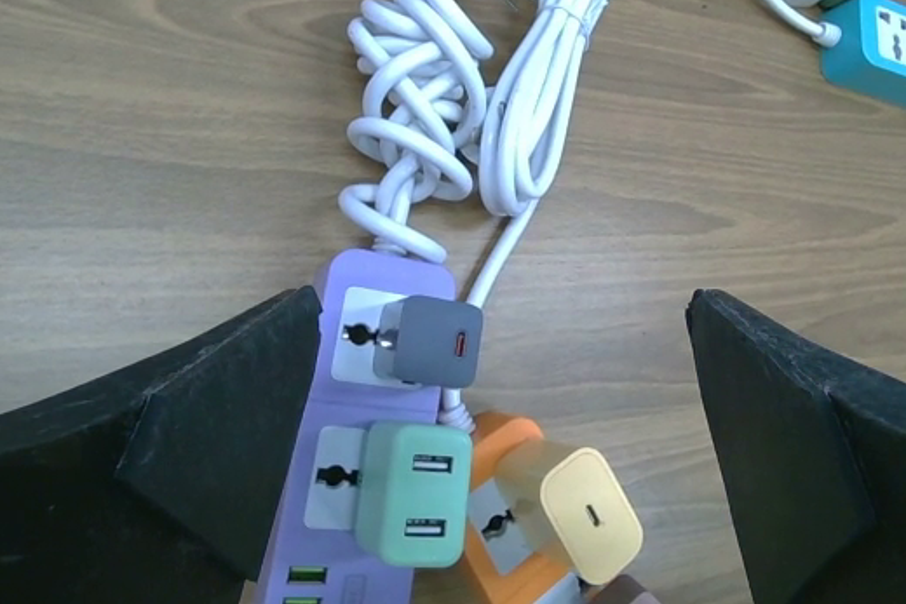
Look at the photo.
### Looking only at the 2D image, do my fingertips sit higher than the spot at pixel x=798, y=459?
Yes.

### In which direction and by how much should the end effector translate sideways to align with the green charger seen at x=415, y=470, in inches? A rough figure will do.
It's 1 in left.

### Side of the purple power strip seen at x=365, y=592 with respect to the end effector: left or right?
That's left.

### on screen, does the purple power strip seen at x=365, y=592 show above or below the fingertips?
In the image, the purple power strip seen at x=365, y=592 is below the fingertips.

